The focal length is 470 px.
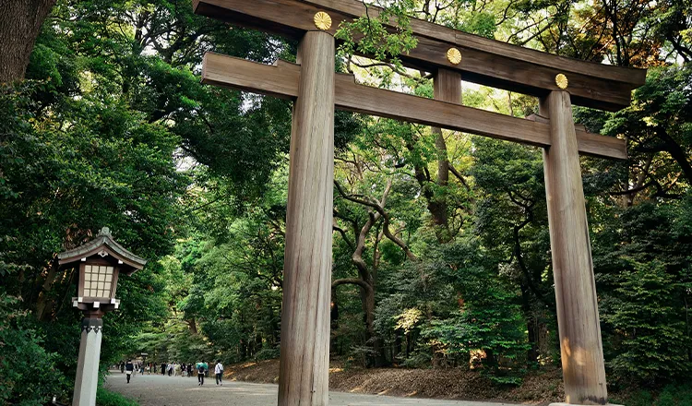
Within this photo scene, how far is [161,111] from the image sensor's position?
11.6 metres

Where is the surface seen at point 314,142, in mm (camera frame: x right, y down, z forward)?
(-344, -653, 5070)

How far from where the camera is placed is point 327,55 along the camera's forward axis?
17.9 ft

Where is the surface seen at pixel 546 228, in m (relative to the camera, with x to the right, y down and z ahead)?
(5.83, 0.74, 13.64)

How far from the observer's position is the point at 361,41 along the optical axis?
5.16m

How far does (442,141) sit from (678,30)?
8106 millimetres

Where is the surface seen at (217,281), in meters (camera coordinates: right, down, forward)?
(-6.40, 3.92, 23.33)

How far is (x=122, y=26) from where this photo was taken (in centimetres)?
1253

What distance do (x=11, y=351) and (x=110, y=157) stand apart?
401 centimetres

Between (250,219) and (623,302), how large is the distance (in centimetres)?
1397

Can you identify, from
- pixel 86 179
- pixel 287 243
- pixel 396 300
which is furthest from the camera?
pixel 396 300

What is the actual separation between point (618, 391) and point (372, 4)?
11.1 meters

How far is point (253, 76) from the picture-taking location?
16.8 feet

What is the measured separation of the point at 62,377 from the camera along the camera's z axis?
6582 millimetres

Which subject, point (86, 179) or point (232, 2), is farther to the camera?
point (86, 179)

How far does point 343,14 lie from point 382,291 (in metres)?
16.4

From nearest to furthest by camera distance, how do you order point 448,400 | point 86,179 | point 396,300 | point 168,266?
point 86,179 < point 448,400 < point 396,300 < point 168,266

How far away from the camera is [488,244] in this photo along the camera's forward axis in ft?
49.6

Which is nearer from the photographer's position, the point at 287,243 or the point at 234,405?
the point at 287,243

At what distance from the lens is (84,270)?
5.14 m

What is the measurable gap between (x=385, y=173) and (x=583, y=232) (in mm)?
11083

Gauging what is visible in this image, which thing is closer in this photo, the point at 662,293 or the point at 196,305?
the point at 662,293

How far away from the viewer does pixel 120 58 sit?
10.6 meters
